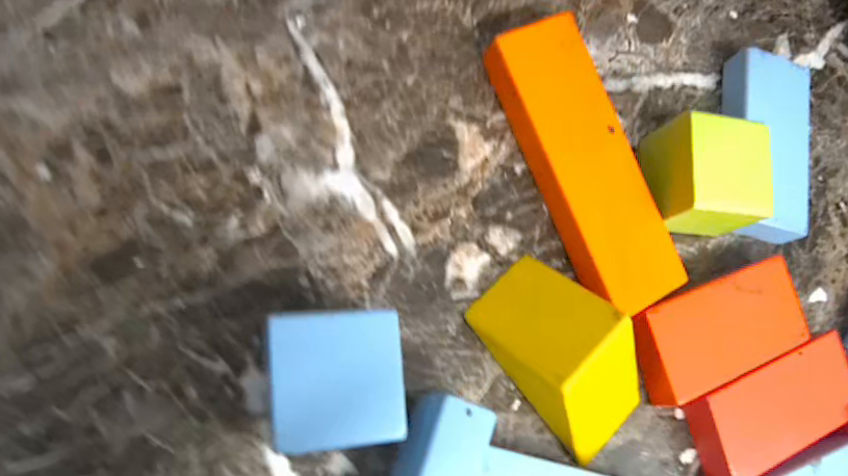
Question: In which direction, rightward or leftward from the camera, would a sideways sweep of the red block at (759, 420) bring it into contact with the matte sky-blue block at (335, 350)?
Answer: Leftward.

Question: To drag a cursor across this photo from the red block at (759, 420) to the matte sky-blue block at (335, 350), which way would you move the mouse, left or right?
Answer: Left.

